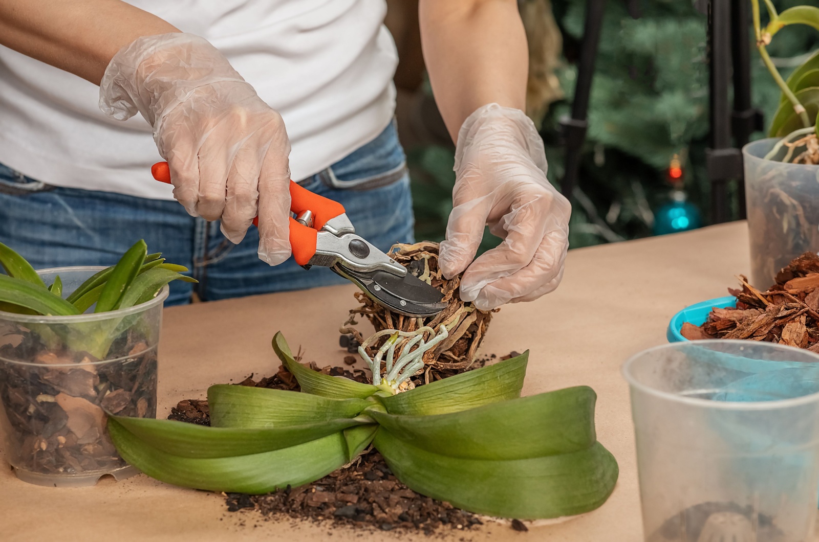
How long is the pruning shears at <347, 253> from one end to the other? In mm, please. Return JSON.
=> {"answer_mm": 199}
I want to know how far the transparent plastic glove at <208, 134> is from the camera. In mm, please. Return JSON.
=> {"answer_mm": 710}
